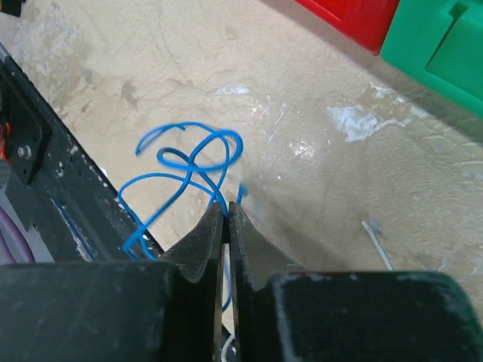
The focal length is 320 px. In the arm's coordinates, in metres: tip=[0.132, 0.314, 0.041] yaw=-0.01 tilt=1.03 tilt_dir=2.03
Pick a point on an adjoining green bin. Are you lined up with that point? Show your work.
Adjoining green bin: pixel (433, 43)
Going straight down, the gripper lands at: (260, 204)
Gap right in the image ≈ 0.083 m
Gap up in the image ≈ 0.055 m
Image right, in the arm's axes = (cos(yaw), sin(yaw)) = (cos(-0.01), sin(-0.01)) = (1.000, -0.010)
Image up, in the arm's axes = (-sin(yaw), cos(yaw)) = (0.010, 1.000)
Move = gap right × image right + gap up × image up = 0.083 × (1.000, -0.010) + 0.055 × (0.010, 1.000) = (0.084, 0.054) m
New position = tip + move = (0.132, 0.314) + (0.084, 0.054) = (0.216, 0.368) m
Distance to move = √(0.084² + 0.054²) = 0.100 m
Lined up (within 0.02 m)? 0.100 ≥ 0.02, so no
